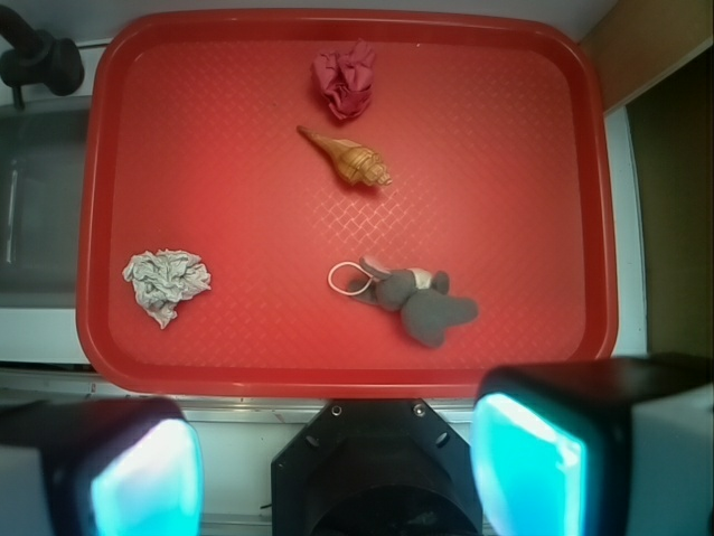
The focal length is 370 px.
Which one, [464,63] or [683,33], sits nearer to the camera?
[683,33]

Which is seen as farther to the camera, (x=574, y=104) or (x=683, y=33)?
(x=574, y=104)

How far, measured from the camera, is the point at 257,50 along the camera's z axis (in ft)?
0.994

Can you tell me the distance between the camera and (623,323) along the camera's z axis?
1.006 ft

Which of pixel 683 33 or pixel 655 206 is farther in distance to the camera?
pixel 655 206

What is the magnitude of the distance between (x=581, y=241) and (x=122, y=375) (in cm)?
37.6

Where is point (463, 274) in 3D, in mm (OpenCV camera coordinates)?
(85, 5, 296)

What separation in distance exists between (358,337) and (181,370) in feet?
0.449

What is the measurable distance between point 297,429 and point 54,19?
40.9 cm

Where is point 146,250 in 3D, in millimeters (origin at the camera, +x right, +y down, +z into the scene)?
(-167, -14, 281)

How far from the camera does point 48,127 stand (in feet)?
0.941

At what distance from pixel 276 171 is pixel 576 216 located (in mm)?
250

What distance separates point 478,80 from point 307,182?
0.563ft

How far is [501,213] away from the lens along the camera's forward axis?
30.3 centimetres

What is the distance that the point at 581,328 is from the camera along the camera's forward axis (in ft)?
0.977

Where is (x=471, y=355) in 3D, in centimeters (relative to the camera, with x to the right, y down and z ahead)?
(9.0, 6.8, 29.0)

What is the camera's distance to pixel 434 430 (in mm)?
267

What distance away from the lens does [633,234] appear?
316 mm

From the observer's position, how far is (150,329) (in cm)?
27.5

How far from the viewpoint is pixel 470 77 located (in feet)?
1.027

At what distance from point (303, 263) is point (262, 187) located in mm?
70
